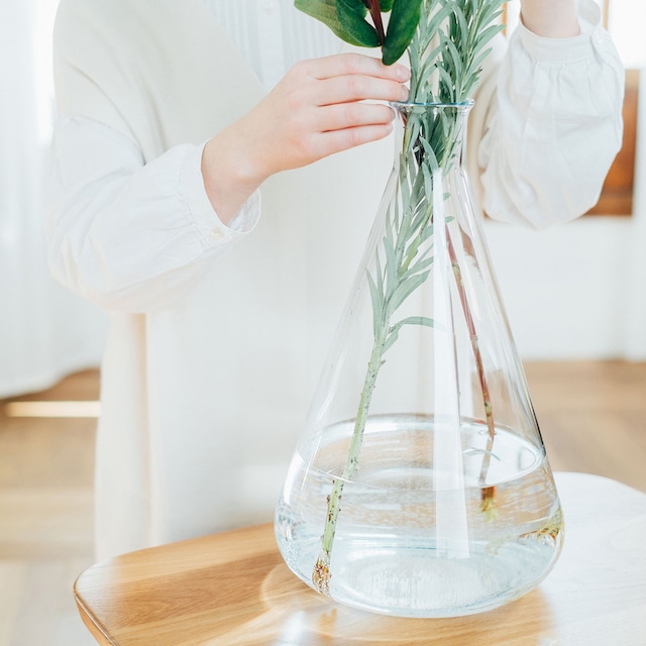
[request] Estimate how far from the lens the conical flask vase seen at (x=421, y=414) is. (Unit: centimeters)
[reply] 94.0 centimeters
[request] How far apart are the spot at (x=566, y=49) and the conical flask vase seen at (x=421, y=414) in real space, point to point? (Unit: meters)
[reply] 0.415 meters
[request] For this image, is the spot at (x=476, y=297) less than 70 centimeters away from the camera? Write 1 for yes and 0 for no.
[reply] 0
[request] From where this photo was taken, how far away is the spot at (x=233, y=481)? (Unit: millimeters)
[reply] 1379 millimeters
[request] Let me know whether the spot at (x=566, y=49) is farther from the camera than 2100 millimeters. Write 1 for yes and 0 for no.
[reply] 0
